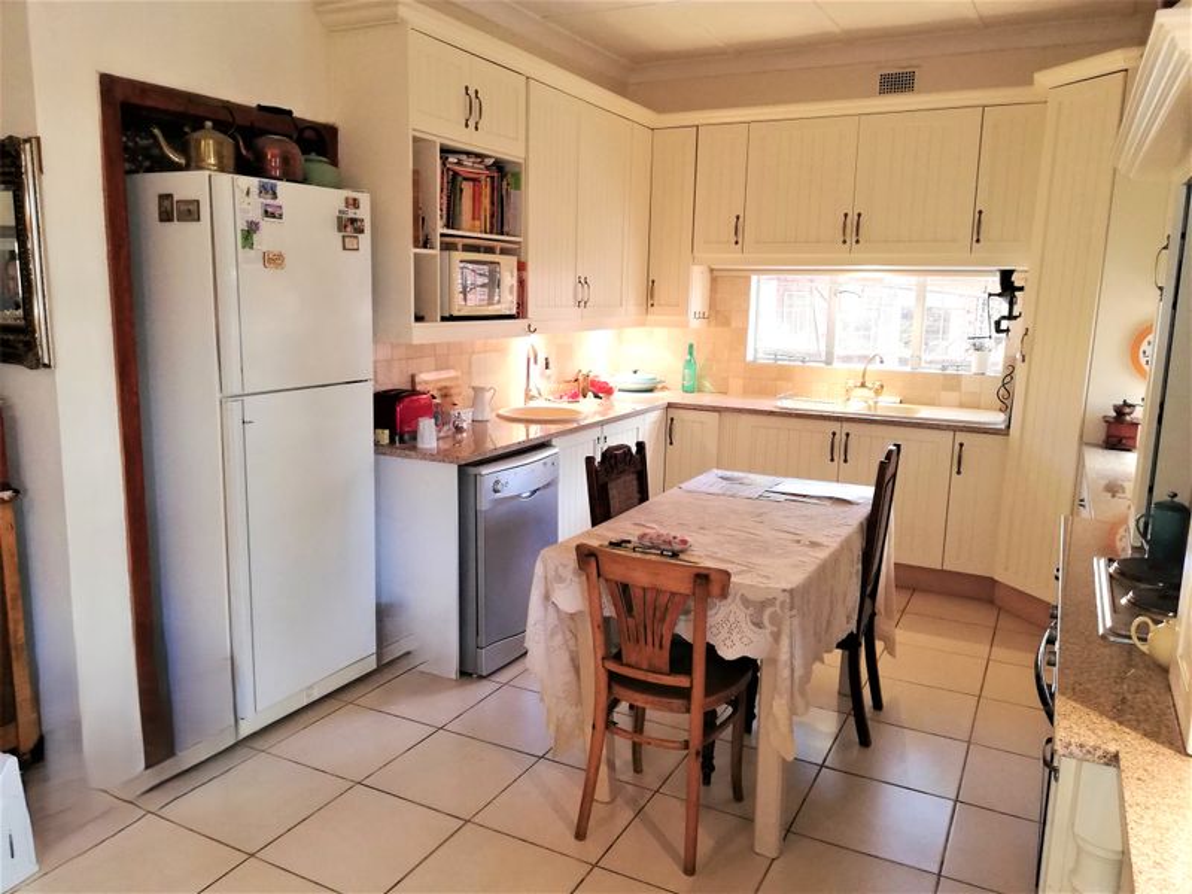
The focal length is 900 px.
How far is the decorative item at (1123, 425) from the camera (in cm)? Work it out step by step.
Edges: (1123, 399), (1123, 451)
True size ≈ 22.6 cm
Size in the image = 451 - 399 = 52 px
Depth = focal length * true size / size in the image = 900 * 22.6 / 52 = 391.2 cm
